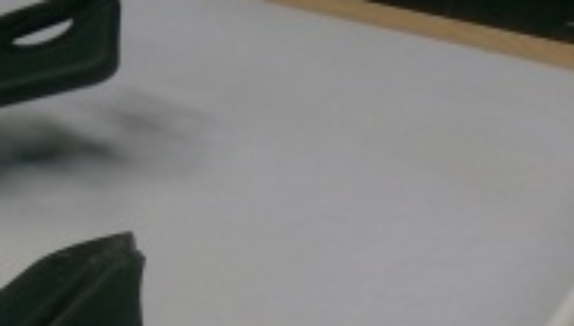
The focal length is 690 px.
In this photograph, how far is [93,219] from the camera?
0.318 m

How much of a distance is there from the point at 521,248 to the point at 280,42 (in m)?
0.273

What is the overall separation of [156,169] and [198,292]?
0.104m

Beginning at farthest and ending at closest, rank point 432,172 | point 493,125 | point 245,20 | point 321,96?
point 245,20 > point 321,96 > point 493,125 > point 432,172

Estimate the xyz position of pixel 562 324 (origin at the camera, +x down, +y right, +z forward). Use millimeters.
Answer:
(26, 44, 103)

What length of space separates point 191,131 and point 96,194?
0.071 meters

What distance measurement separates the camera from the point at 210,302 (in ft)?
0.856

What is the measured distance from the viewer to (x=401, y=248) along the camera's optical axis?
281 millimetres

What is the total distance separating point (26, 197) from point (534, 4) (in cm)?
188.1

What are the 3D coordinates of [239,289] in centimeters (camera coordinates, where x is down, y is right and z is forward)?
(4.9, -1.8, 26.7)

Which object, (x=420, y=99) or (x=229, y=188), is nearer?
(x=229, y=188)

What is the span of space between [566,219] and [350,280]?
10.2cm

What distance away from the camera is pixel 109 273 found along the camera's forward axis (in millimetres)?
85

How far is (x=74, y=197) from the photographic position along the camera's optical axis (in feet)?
1.103

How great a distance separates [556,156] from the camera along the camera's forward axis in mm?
336

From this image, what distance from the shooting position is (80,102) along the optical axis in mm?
430

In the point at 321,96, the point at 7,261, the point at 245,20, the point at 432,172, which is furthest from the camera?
the point at 245,20

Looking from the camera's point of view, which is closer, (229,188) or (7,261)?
(7,261)

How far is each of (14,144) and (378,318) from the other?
237 mm

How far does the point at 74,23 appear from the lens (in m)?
0.343

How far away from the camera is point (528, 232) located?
28.2 cm

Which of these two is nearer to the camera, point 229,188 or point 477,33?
point 229,188

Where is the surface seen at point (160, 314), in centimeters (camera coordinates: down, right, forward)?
(5.7, -4.6, 25.8)
